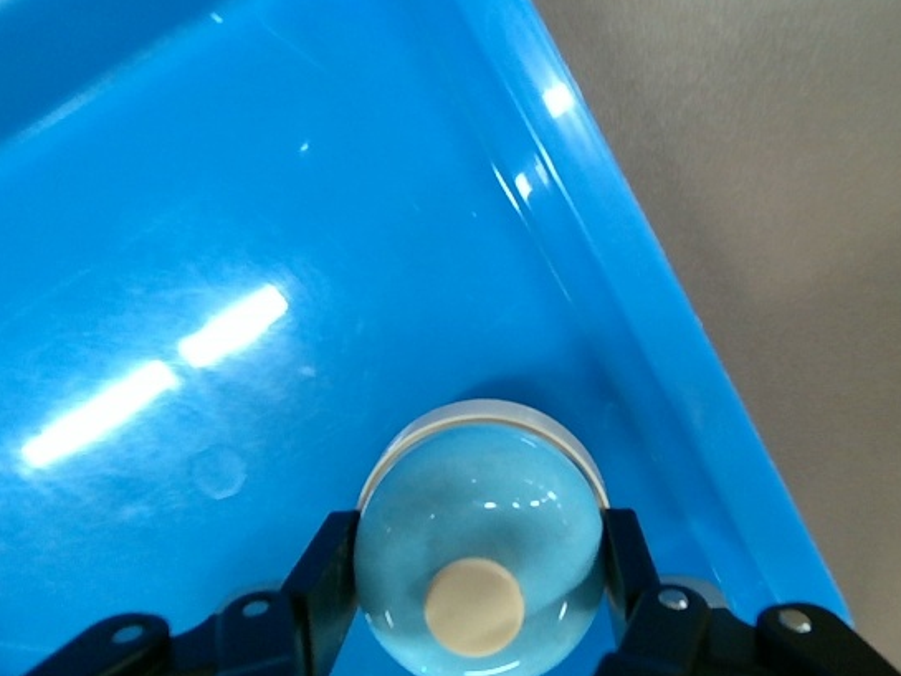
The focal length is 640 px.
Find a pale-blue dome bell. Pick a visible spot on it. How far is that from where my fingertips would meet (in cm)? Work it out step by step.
Where the fingertips would meet: pixel (480, 538), depth ~ 16.4 cm
Pale-blue dome bell: pixel (478, 542), depth ~ 13.1 cm
Ahead = object depth - fingertip depth = 13.1 - 16.4 = -3.3 cm
Right of the fingertips ~ 0.2 cm
Down from the fingertips ~ -1.1 cm
Total distance = sqrt(ahead**2 + right**2 + down**2) = sqrt((-3.3)**2 + 0.2**2 + (-1.1)**2) = 3.5 cm
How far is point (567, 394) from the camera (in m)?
0.17
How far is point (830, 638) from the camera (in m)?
0.10
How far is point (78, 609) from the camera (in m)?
0.19
